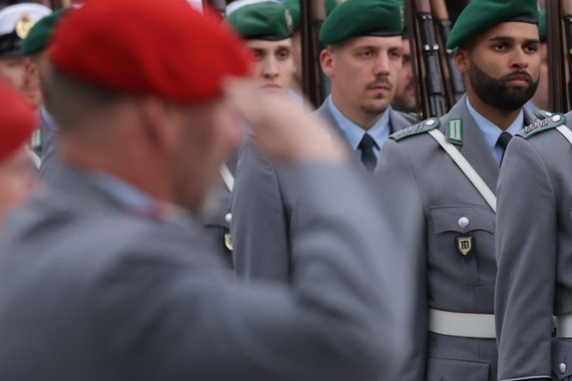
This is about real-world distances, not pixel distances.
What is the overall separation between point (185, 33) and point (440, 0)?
11.0m

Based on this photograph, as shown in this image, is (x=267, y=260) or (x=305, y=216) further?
(x=267, y=260)

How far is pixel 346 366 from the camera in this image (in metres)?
4.21

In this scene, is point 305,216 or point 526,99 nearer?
point 305,216

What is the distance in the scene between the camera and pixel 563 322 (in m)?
10.2

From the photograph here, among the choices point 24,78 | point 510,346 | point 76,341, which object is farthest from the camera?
point 24,78

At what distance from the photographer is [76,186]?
4545mm

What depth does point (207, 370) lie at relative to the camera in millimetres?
4134

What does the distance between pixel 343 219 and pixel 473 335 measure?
21.6 ft

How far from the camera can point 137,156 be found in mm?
4528

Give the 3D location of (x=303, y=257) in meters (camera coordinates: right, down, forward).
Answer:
(0.02, 0.08, 4.26)

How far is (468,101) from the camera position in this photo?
11563 millimetres

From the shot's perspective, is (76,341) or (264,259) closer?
(76,341)

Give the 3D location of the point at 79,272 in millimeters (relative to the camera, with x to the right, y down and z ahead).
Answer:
(-250, 100, 4270)

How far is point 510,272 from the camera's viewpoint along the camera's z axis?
10083 mm

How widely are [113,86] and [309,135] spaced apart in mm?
258

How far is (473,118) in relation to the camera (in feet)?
37.4

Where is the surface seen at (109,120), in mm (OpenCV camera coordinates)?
(-228, -91, 4529)

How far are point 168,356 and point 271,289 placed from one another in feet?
0.59

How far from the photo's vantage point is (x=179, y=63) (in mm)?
4457

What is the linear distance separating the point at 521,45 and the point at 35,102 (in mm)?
3492

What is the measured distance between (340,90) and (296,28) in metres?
4.05

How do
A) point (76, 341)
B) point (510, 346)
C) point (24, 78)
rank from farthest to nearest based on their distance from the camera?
point (24, 78) > point (510, 346) > point (76, 341)
